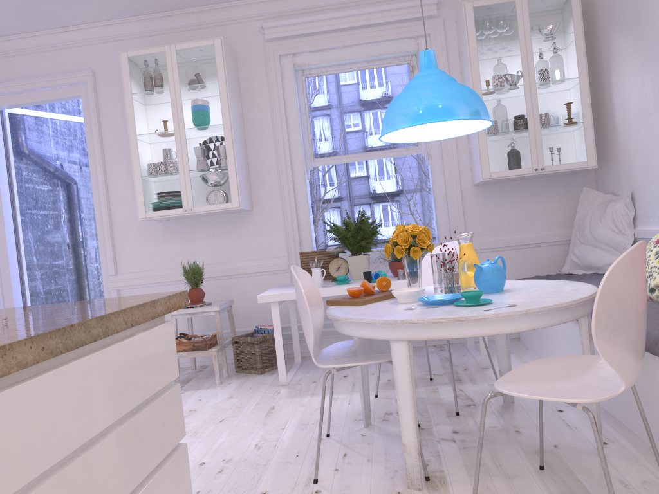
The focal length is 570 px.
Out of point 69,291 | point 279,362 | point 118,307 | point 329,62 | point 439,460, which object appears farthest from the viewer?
point 69,291

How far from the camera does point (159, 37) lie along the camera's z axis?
477 centimetres

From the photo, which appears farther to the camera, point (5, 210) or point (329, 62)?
point (5, 210)

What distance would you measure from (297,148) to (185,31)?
4.42ft

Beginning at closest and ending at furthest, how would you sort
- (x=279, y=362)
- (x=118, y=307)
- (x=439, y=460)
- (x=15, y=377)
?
(x=15, y=377) < (x=118, y=307) < (x=439, y=460) < (x=279, y=362)

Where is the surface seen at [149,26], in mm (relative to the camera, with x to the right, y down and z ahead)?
(-1499, -1837, 4758)

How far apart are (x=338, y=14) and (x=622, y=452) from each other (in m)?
3.64

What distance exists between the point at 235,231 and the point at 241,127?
853 mm

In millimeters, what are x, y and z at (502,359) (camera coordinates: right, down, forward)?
(888, 575, 2921)

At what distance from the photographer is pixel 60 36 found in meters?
4.83

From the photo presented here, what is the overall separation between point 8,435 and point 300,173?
401cm

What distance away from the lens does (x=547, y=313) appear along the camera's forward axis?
6.54 ft

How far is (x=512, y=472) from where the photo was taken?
2.13 m

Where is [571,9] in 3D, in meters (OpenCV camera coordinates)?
(1.72, -1.70, 4.07)

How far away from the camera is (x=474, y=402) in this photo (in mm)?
2991

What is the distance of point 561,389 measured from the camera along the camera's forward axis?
1.67 m

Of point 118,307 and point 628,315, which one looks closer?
point 118,307

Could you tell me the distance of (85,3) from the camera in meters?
4.38

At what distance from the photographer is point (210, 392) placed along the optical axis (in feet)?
12.5

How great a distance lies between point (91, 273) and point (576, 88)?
4.75 meters

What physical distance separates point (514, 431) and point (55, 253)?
461 cm

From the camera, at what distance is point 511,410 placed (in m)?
2.82

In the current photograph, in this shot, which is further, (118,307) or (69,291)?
(69,291)
